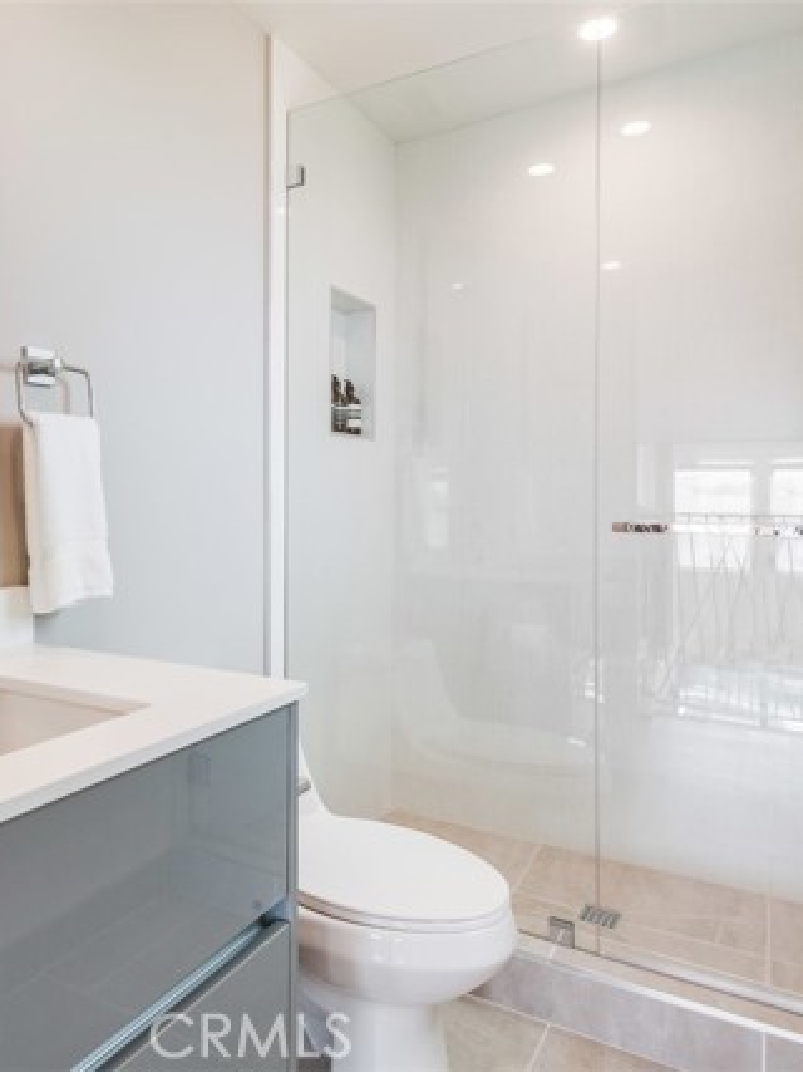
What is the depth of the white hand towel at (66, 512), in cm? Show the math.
Endpoints: (57, 412), (73, 606)
Real size ≈ 34.1 cm
Apparent size = sqrt((73 - 57)^2 + (606 - 412)^2) = 195 px
Focal length ≈ 780 px
Distance from the camera = focal length * real size / apparent size = 780 * 34.1 / 195 = 136.4 cm
